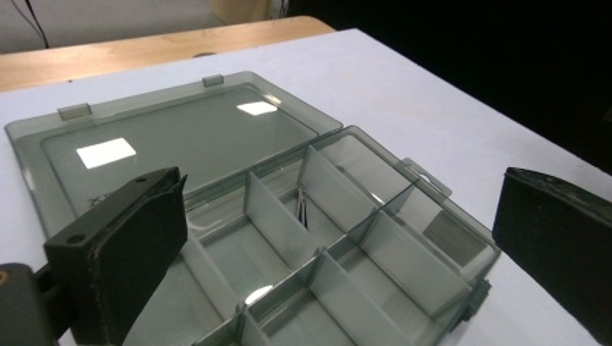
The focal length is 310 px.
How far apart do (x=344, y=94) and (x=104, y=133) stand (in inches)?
9.29

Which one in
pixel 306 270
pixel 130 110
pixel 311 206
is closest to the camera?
pixel 306 270

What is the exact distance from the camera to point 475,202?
0.274m

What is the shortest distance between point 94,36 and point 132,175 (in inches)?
81.32

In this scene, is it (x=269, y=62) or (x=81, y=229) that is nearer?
(x=81, y=229)

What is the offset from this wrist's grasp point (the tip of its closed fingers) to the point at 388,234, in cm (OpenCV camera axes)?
(4.0, 3.5, 7.6)

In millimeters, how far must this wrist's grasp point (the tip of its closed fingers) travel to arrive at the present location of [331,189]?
100

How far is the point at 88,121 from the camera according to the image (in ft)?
0.777

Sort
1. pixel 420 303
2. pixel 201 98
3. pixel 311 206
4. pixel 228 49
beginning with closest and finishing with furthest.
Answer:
pixel 420 303 < pixel 311 206 < pixel 201 98 < pixel 228 49

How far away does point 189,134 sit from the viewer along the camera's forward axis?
253 millimetres

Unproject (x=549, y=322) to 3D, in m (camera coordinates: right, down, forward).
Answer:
(0.160, 0.098, 0.205)

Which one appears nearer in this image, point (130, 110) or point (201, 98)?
point (130, 110)

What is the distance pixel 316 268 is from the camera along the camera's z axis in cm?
16.8

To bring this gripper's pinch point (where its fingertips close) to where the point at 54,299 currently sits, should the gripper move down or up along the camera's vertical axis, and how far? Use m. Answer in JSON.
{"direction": "down", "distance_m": 0.020}

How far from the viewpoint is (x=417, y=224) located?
23.0cm

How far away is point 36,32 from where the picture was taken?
1.499 metres

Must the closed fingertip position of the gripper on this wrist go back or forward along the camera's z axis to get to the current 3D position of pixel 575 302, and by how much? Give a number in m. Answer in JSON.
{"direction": "back", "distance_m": 0.042}

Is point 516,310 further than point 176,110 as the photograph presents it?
No

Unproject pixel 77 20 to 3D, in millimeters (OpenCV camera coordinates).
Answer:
(-1247, -831, 1692)

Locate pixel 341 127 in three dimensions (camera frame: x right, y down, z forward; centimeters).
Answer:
(2.9, -3.7, 25.5)

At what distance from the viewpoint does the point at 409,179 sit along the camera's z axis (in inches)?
8.67

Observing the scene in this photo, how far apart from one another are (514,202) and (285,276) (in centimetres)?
13.7

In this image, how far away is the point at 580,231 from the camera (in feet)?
0.218

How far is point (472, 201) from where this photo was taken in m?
0.275

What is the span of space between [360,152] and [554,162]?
0.835ft

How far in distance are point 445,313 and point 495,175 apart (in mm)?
189

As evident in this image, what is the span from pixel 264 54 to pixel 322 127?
6.70 inches
